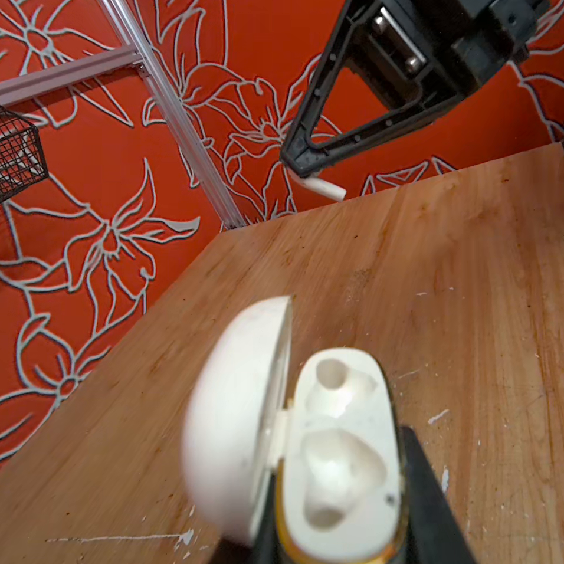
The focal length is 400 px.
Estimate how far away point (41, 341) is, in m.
0.59
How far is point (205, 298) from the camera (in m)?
0.66
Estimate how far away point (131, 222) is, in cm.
76.3
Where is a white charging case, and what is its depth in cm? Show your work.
Pixel: (326, 440)
Edge pixels: (193, 392), (401, 474)
Size in pixels = √((401 − 193)² + (474 − 392)²) = 224 px
Physical size ≈ 3.8 cm
Depth = focal length × physical size ÷ size in pixels = 400 × 3.8 ÷ 224 = 6.8 cm
